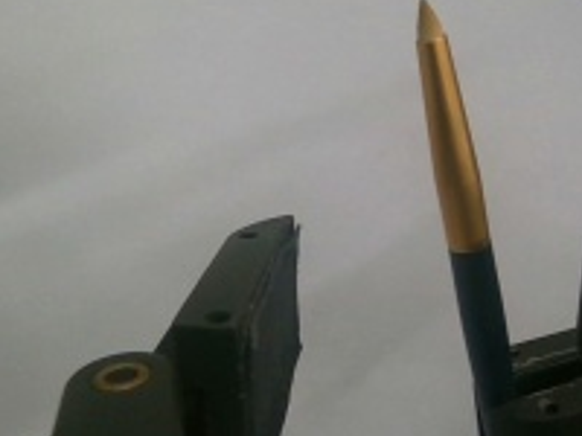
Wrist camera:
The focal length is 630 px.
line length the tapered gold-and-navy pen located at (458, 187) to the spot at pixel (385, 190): 15.3cm.
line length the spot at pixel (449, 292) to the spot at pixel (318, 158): 7.4cm.
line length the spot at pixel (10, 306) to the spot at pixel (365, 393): 10.6cm.
